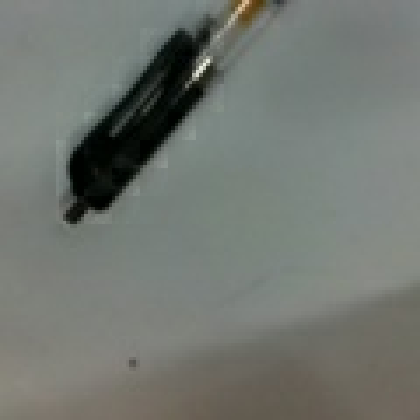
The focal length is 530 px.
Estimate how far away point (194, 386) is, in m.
0.177
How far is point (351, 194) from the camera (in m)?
0.150
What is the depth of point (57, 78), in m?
0.138
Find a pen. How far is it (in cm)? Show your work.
Pixel: (134, 134)
Endpoints: (138, 79), (183, 118)
Apparent size = √((183 − 138)² + (118 − 79)²) = 60 px
True size ≈ 1.5 cm
Distance = focal length × true size ÷ apparent size = 530 × 1.5 ÷ 60 = 13.2 cm
